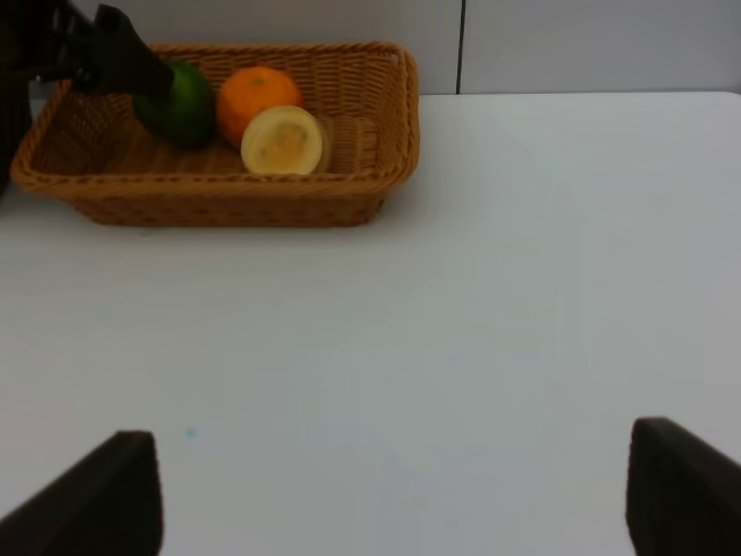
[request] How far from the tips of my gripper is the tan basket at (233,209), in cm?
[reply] 40.8
